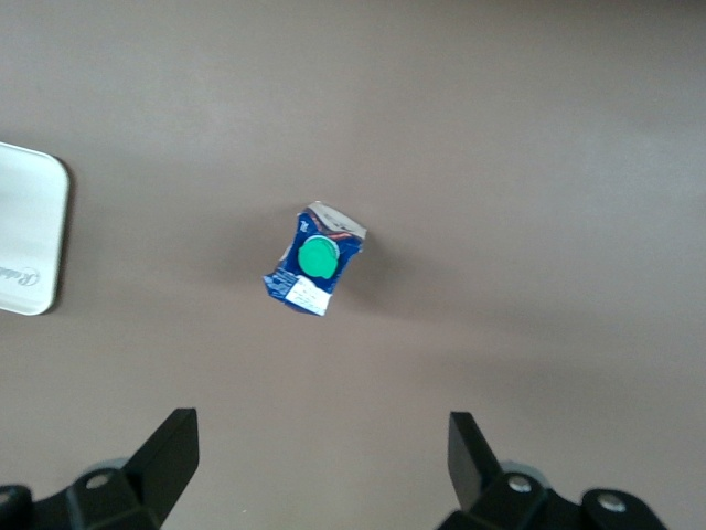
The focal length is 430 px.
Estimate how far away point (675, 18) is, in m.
0.489
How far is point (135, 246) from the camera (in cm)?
56.6
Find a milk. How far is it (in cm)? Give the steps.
Location: (316, 261)
Opposite edges: (290, 245), (341, 274)
Apparent span = √((341 − 290)² + (274 − 245)²) = 59 px
True span ≈ 5.1 cm
Distance from the camera = focal length × true span / apparent span = 430 × 5.1 / 59 = 37.2 cm
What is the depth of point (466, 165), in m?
0.528
